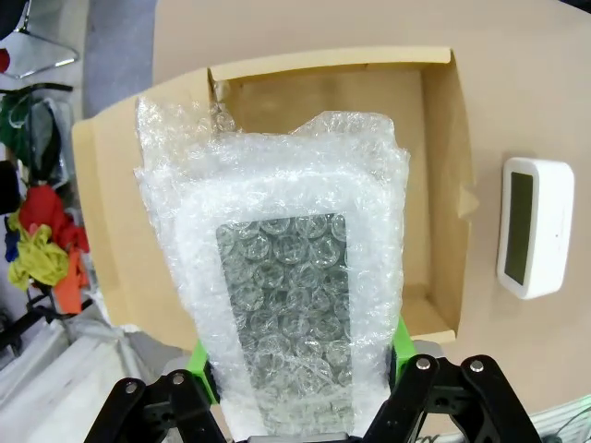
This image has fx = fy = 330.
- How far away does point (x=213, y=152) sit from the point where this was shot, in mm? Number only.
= 101
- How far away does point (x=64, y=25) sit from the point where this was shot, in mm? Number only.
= 1100
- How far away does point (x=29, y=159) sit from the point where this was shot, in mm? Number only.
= 1068
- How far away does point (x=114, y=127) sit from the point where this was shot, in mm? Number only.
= 282
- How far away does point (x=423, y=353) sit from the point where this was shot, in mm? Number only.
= 105
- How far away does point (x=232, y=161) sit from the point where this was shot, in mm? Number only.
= 98
